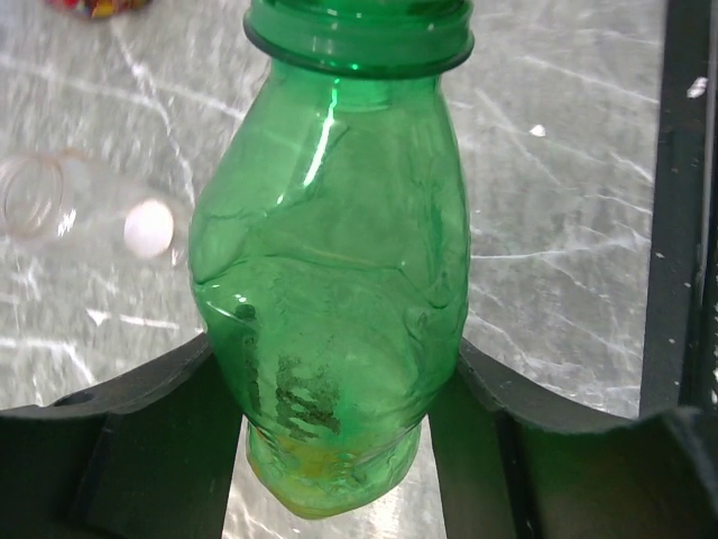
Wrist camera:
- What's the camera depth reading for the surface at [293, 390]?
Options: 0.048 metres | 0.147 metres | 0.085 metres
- 0.085 metres
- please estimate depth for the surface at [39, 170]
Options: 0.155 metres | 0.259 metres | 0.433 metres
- 0.259 metres
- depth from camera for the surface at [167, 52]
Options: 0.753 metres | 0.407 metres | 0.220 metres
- 0.407 metres
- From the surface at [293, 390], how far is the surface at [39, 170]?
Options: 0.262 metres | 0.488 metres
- 0.262 metres
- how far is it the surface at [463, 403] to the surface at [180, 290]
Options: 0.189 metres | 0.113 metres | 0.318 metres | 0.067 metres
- 0.318 metres
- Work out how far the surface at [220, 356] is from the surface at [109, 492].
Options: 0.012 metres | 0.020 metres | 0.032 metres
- 0.032 metres
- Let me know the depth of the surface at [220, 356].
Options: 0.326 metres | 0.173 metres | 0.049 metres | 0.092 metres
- 0.092 metres
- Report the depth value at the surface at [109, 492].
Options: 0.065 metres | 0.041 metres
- 0.065 metres
